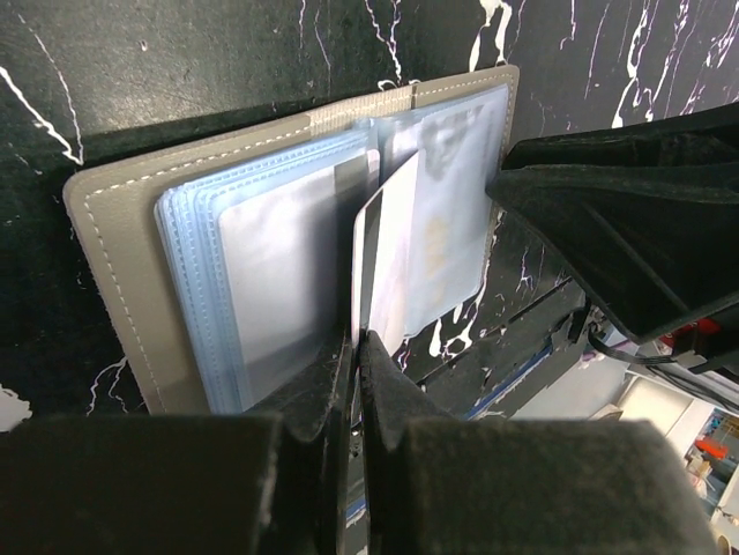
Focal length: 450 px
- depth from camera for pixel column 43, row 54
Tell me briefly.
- Pixel column 43, row 54 sits 79 mm from the camera.
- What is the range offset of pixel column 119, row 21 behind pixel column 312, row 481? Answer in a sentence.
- The distance from the camera to pixel column 119, row 21 minus the distance to pixel column 312, row 481 comes out to 35 mm.
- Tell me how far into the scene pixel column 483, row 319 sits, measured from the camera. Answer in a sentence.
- Pixel column 483, row 319 has a depth from the camera of 256 mm.
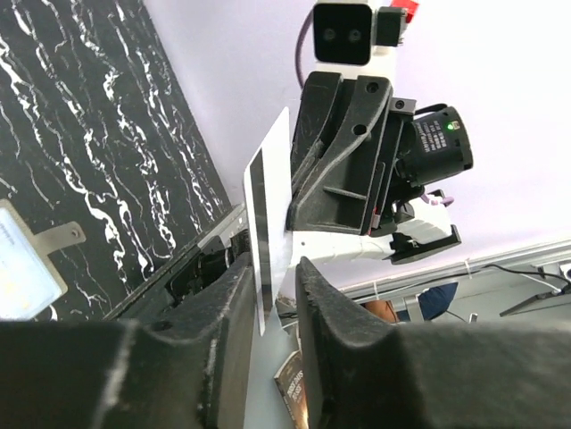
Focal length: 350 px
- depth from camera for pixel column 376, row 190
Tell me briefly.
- Pixel column 376, row 190 sits 223 mm from the camera.
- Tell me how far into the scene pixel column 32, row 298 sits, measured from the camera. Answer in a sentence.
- Pixel column 32, row 298 has a depth from the camera of 303 mm.
